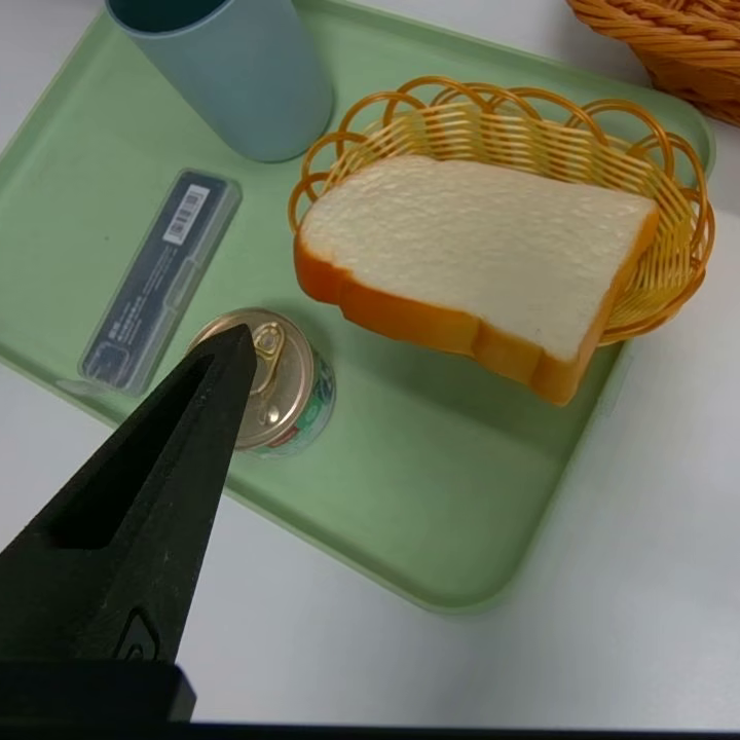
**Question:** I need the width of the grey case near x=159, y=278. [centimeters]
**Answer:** The grey case near x=159, y=278: about 3.7 cm.

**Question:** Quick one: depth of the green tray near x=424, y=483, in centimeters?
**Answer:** That's 30.6 cm.

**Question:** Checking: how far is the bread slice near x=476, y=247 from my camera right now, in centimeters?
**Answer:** The bread slice near x=476, y=247 sits about 25.8 cm away.

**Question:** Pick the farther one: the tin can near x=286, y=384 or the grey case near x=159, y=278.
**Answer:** The grey case lies farther out.

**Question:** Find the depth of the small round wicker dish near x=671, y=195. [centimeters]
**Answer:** Roughly 27.9 cm.

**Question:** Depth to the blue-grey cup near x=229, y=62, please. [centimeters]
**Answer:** That's 29.0 cm.

